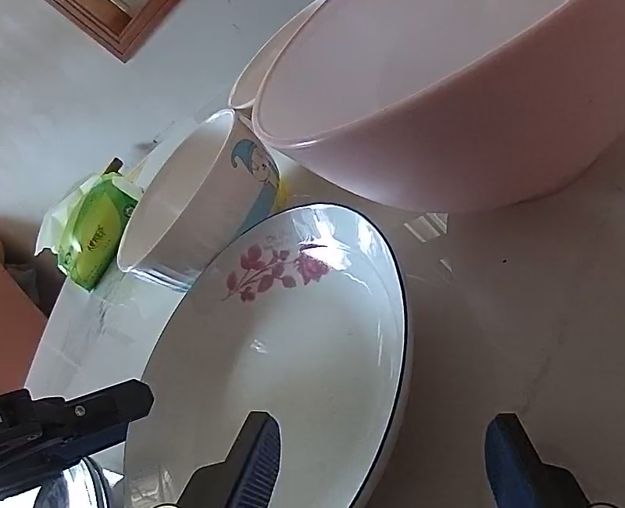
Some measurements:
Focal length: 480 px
Q1. what's the real distance the surface at <238, 356> to the surface at <203, 398>
A1. 2.9 cm

Q2. Work out how far the surface at <558, 484> is from the camera's viewpoint.
A2. 7.5 cm

Q3. Need depth of the surface at <28, 315> from the camera.
A3. 204.8 cm

Q4. What's the range from the camera to the surface at <436, 318>?
A4. 16.4 cm

Q5. Checking: how far is the surface at <238, 356> from my camera right now?
A5. 23.1 cm

